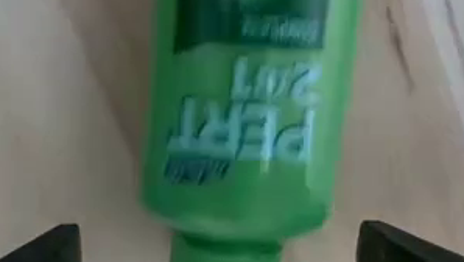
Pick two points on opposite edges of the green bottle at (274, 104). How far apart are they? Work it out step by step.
Actual span ≈ 3.5 cm
Opposite edges: (152, 94), (343, 110)
Apparent span = √((343 − 152)² + (110 − 94)²) = 192 px
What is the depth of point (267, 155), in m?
0.09
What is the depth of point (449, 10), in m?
0.11
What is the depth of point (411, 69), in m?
0.11
